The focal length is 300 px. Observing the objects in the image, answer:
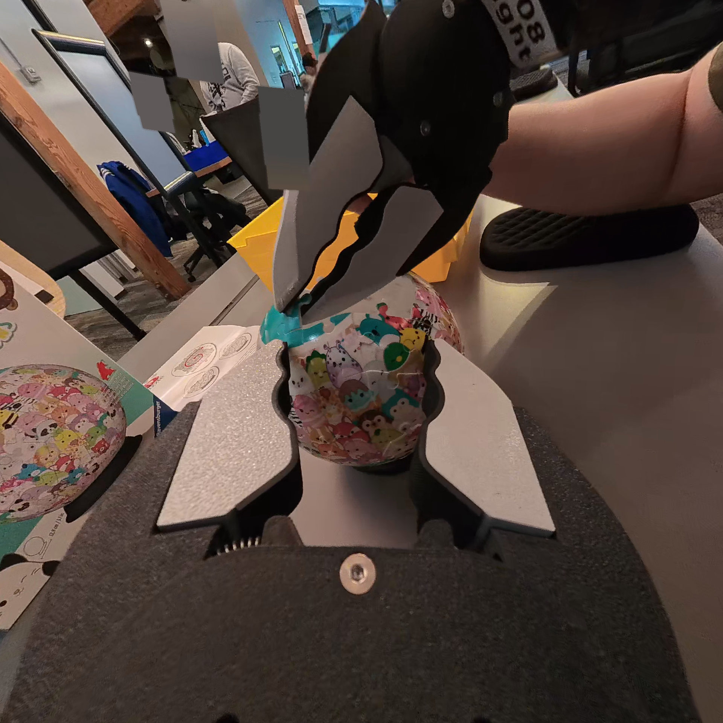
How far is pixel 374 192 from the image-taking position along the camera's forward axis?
153 millimetres

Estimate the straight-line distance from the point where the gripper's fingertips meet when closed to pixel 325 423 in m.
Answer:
0.042

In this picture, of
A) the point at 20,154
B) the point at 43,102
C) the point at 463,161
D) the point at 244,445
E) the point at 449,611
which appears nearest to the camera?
the point at 449,611

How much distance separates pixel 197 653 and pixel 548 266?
1.210 ft

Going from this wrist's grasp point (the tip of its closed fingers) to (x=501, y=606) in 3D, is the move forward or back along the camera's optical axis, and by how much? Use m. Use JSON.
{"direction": "back", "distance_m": 0.098}

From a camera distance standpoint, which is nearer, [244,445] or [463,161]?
[244,445]

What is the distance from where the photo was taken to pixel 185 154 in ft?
6.548

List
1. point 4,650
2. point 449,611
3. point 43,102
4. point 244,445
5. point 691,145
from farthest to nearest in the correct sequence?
point 43,102 → point 691,145 → point 4,650 → point 244,445 → point 449,611

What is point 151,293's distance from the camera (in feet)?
10.798

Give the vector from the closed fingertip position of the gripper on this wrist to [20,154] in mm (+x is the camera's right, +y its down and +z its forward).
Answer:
(-706, -419, 485)

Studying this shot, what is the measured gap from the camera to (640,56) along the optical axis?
1.241 meters

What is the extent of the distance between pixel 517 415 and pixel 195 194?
2711 millimetres

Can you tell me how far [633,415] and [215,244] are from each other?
12.052 feet

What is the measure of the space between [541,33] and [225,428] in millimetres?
176

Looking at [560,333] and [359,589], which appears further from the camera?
[560,333]

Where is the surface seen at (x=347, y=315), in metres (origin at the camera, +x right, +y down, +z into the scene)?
(-0.006, -0.021, 0.140)

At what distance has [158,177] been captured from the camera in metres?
0.749

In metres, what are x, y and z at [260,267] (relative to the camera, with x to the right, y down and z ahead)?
(-0.142, -0.133, 0.426)

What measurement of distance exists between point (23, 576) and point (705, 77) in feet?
2.087

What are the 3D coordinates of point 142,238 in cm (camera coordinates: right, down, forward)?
(-185.2, -104.3, 256.5)

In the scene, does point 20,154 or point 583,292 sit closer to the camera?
point 583,292

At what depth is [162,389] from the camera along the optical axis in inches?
14.97

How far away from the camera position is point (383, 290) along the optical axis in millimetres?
149

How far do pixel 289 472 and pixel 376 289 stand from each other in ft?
0.345

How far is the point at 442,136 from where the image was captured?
13.7 centimetres

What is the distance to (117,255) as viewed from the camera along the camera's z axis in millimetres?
3966

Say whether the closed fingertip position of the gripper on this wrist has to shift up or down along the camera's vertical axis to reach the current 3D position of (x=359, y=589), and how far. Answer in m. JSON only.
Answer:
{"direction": "down", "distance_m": 0.048}
